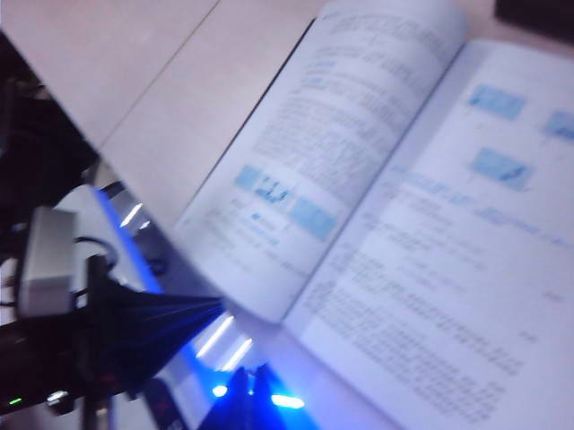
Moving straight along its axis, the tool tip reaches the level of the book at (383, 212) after 19 cm.
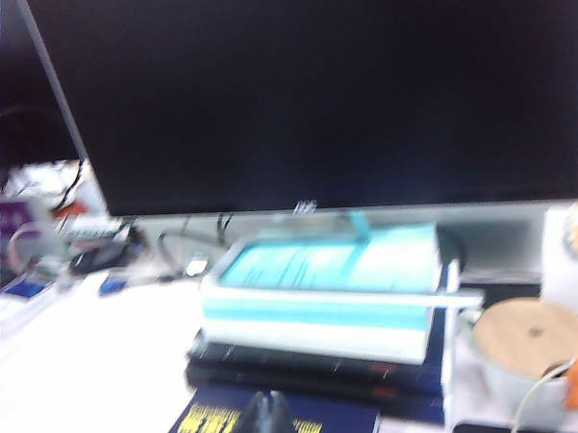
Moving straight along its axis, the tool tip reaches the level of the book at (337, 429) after 19 cm.
